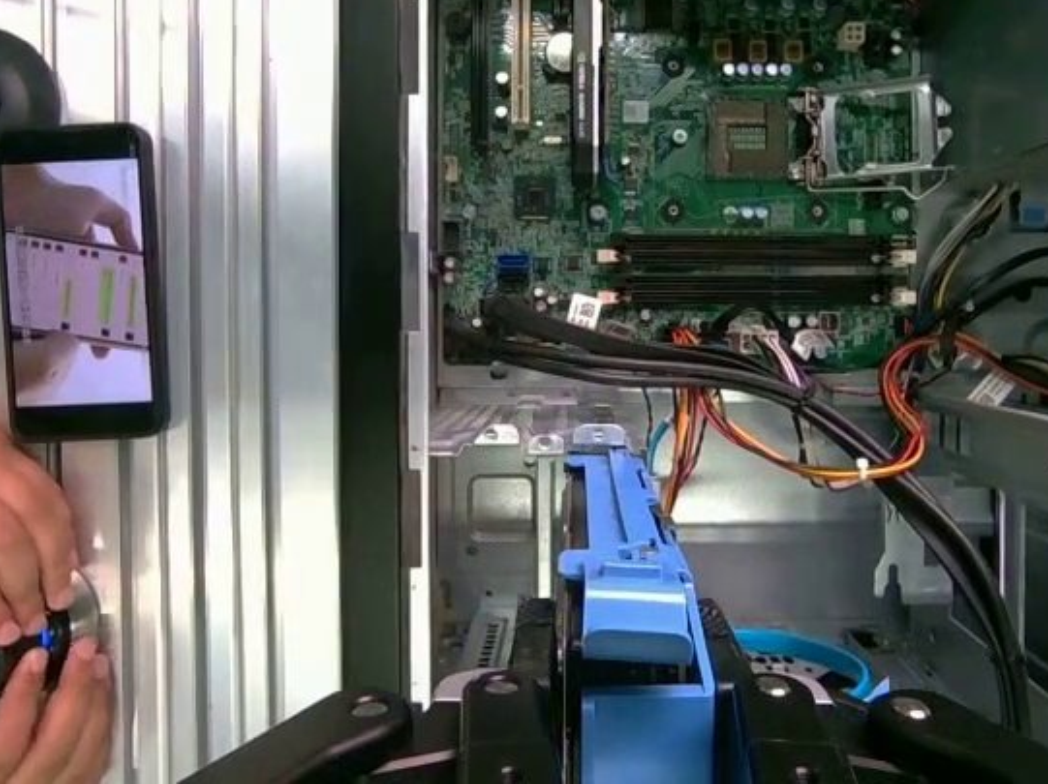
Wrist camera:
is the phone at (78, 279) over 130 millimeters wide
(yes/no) no
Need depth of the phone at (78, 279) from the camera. approximately 400 millimeters
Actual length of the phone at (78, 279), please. approximately 166 millimeters
